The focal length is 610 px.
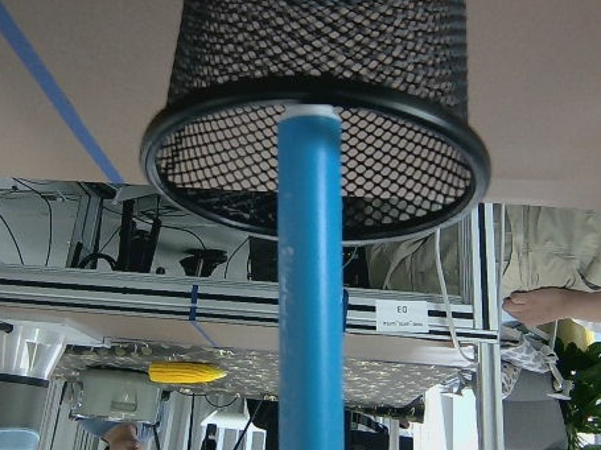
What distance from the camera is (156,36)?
26.4 cm

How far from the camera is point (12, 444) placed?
1047 millimetres

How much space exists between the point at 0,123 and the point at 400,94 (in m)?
0.30

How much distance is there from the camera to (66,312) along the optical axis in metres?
1.02

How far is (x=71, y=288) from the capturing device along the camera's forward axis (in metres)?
1.01

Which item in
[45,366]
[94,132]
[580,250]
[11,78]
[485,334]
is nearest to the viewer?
[11,78]

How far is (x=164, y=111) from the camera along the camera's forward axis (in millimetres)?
139

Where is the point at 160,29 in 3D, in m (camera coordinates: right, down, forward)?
(-0.061, -0.085, 0.260)

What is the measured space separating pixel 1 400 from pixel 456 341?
2.604 feet

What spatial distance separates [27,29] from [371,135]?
0.568ft

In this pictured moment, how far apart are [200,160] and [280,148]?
58 mm

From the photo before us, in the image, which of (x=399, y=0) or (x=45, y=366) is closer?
(x=399, y=0)

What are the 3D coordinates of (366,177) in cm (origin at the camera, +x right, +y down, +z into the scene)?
(2.1, -1.5, 19.4)

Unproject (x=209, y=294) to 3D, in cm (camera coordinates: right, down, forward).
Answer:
(-15.1, 11.6, 100.4)

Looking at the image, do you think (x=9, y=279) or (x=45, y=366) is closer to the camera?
(x=9, y=279)

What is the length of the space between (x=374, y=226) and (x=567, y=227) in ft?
3.85

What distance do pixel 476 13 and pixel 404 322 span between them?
78.6cm

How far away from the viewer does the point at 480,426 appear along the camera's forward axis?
958 mm

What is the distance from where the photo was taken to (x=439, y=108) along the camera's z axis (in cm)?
13.3

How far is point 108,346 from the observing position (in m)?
1.27

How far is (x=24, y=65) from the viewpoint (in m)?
0.29

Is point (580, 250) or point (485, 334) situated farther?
point (580, 250)

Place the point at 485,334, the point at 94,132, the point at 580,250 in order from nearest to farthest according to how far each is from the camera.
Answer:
the point at 94,132
the point at 485,334
the point at 580,250
